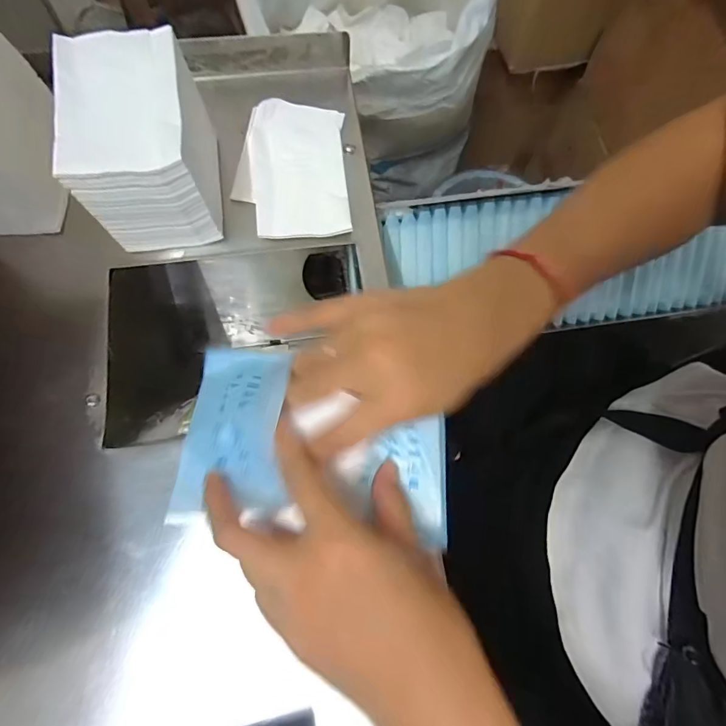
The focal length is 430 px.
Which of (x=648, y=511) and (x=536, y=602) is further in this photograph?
(x=536, y=602)

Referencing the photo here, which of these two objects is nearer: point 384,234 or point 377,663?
point 377,663

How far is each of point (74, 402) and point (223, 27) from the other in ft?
4.899

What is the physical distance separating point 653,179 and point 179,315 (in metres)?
0.407

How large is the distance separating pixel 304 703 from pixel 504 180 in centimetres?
94.3

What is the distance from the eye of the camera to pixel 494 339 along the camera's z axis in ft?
0.749

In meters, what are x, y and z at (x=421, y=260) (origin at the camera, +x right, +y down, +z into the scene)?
(0.052, -0.090, 0.377)

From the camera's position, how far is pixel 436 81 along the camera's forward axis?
0.563m

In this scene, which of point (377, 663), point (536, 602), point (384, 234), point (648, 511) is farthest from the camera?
point (536, 602)

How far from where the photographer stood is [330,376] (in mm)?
236

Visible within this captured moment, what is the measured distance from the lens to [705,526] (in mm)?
225

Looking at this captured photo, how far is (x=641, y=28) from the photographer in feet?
2.530

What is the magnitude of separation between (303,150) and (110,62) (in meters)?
0.129

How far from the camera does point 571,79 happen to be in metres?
0.867

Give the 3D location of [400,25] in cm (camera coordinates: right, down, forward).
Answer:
(6.7, -60.3, 76.3)

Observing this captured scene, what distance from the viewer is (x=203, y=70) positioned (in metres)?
0.350

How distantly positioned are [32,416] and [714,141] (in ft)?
1.463

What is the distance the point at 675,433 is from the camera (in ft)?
0.983

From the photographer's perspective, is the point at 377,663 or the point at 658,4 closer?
the point at 377,663

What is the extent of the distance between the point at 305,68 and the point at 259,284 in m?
0.194

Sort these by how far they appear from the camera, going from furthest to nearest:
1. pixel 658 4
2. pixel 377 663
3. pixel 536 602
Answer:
pixel 658 4 → pixel 536 602 → pixel 377 663

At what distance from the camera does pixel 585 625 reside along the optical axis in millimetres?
316

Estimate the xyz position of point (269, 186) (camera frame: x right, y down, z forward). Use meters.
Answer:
(-0.069, -0.130, 0.315)
